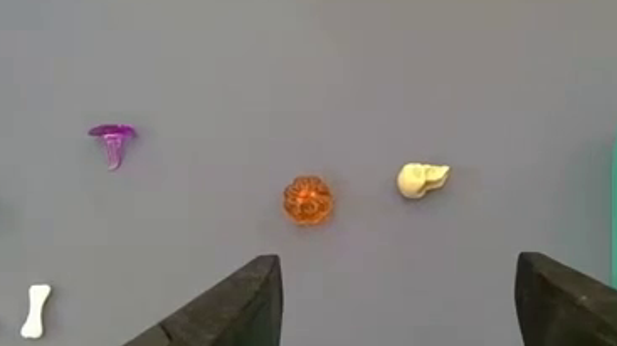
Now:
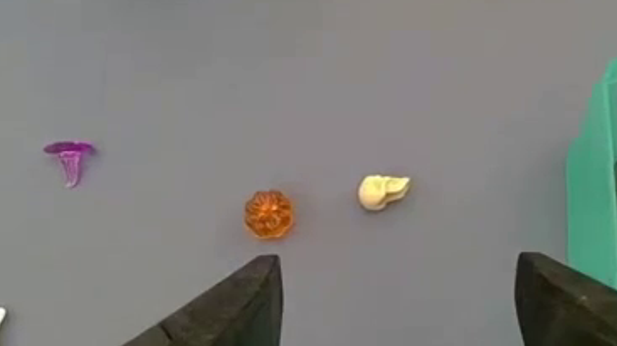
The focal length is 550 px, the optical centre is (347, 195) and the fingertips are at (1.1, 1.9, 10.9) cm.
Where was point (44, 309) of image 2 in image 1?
[86, 287]
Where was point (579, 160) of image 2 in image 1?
out of view
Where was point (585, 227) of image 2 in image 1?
out of view
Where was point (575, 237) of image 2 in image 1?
out of view
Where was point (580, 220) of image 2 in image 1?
out of view
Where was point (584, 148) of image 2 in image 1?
out of view
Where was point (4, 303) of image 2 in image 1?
[48, 280]
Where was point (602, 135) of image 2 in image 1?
out of view
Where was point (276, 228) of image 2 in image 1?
[314, 214]
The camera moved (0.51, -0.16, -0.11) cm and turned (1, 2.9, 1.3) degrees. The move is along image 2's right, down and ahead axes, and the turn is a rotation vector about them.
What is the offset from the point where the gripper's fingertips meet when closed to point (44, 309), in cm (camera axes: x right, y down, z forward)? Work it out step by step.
Match in image 1: (86, 287)
Lens distortion: small
Corrected for the turn = (86, 287) rotated by (-1, -2.9, -1.3) degrees = (52, 306)
Shift in x = 52 − 44 = 8 px, too small to triangulate
Depth ≈ 25.7 cm
Right of the camera ≈ -14.3 cm
Down from the camera ≈ 5.4 cm
Offset = (right, down, depth) − fingertips = (-14.3, 5.4, 25.7) − (1.1, 1.9, 10.9) = (-15.4, 3.5, 14.8) cm
Between the fingers? no
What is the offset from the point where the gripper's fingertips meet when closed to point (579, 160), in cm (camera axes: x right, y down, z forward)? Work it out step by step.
Match in image 1: out of view, so can't triangulate
Depth ≈ 24.5 cm
Right of the camera = (x − centre x) × depth ÷ focal length = (579 − 347) × 24.5 ÷ 550 = 10.3 cm
Down from the camera = (y − centre y) × depth ÷ focal length = (160 − 195) × 24.5 ÷ 550 = -1.6 cm
Offset = (right, down, depth) − fingertips = (10.3, -1.6, 24.5) − (1.1, 1.9, 10.9) = (9.2, -3.5, 13.6) cm
Between the fingers? no
